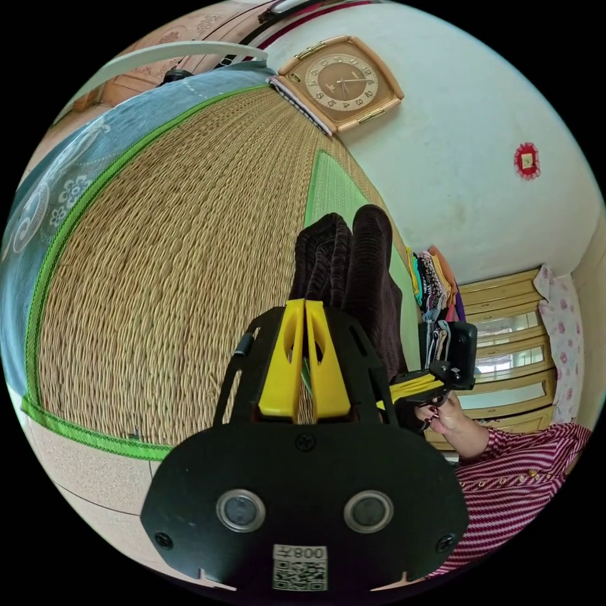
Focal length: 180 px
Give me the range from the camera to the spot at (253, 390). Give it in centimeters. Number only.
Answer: 6.7
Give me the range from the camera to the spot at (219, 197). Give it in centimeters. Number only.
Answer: 16.7
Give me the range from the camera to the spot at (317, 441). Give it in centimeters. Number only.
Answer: 4.7
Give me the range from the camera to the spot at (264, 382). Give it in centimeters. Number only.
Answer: 7.1
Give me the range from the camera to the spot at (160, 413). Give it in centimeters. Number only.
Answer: 9.4
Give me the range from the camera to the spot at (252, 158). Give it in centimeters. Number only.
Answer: 21.3
